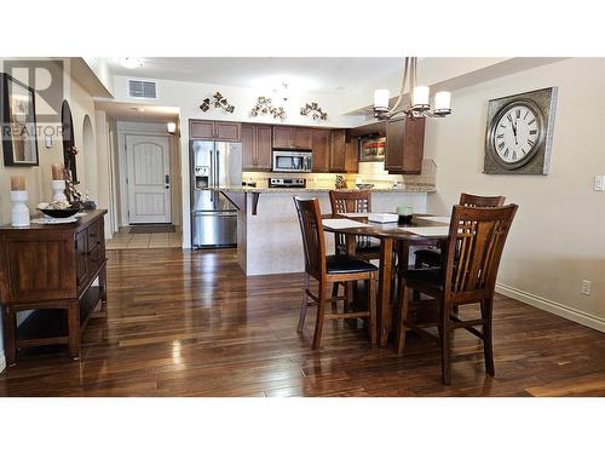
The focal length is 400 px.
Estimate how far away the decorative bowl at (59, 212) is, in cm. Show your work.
Edges: (40, 211), (79, 209)
Physical size ≈ 25.5 cm
Apparent size = √((79 − 40)² + (211 − 209)²) = 39 px
Depth = focal length × physical size / apparent size = 400 × 25.5 / 39 = 261.5 cm
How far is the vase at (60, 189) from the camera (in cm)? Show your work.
Edges: (58, 179), (60, 202)
Physical size ≈ 15.7 cm
Apparent size = √((60 − 58)² + (202 − 179)²) = 23 px
Depth = focal length × physical size / apparent size = 400 × 15.7 / 23 = 273.0 cm
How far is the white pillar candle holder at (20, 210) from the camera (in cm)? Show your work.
Edges: (19, 190), (20, 226)
Physical size ≈ 21.6 cm
Apparent size = √((20 − 19)² + (226 − 190)²) = 36 px
Depth = focal length × physical size / apparent size = 400 × 21.6 / 36 = 240.0 cm
